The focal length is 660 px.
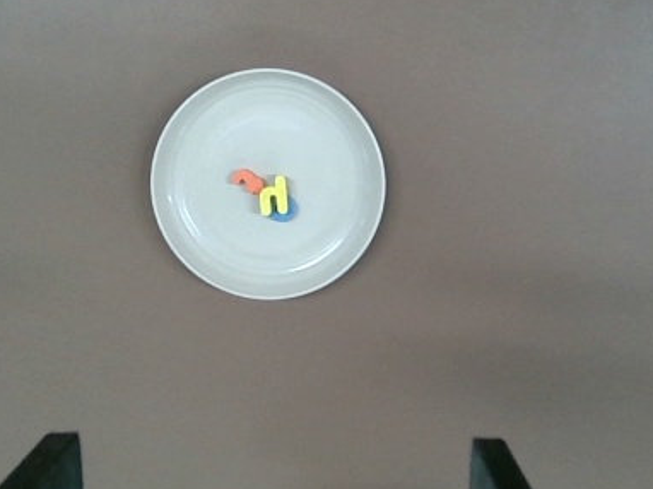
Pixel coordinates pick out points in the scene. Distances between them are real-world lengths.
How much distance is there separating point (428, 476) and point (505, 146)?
324 millimetres

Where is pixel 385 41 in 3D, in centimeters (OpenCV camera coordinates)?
(5.0, -17.2, 55.4)

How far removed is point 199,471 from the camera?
648 millimetres

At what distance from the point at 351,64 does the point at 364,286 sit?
0.20 metres

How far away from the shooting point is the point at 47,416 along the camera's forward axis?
632 mm

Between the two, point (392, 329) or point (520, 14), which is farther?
point (392, 329)

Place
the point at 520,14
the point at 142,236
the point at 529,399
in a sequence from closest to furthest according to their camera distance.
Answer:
the point at 520,14 < the point at 142,236 < the point at 529,399

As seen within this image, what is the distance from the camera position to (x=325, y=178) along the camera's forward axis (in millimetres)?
574

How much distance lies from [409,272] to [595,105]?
8.62 inches

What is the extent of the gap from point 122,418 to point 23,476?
53.6cm

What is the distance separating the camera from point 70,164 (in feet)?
1.89

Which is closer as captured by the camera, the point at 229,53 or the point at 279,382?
the point at 229,53

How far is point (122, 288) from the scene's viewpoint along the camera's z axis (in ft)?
1.98

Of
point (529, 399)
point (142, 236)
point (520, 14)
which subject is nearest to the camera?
point (520, 14)

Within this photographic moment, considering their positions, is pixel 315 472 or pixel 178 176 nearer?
pixel 178 176

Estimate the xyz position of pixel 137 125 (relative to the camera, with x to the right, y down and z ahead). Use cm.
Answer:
(-16.4, -10.3, 56.9)

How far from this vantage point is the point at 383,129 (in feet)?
1.87

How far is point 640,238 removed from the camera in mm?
597

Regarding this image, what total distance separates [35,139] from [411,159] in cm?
32.9

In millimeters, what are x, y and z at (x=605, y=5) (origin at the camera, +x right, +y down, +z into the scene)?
(237, -202, 548)

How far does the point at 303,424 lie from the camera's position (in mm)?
637

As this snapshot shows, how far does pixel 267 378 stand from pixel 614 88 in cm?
40.5

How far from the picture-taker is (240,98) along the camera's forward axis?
554 mm
